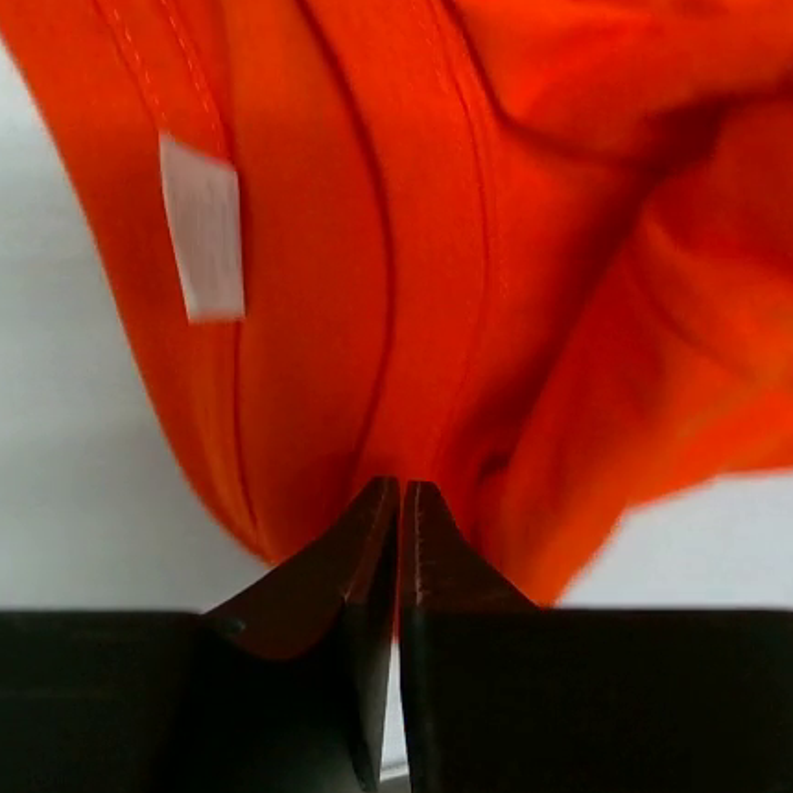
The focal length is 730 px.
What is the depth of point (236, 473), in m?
0.161
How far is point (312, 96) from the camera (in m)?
0.128
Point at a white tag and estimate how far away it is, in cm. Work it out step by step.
Location: (201, 187)
Edges: (198, 152), (207, 319)
Span in the image = √((207 - 198)² + (319 - 152)²) = 167 px
Real span ≈ 3.0 cm
Depth = focal length · real span / span in the image = 730 · 3.0 / 167 = 13.1 cm
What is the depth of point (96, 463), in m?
0.157
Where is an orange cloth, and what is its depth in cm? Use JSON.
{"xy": [607, 236], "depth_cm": 15.5}
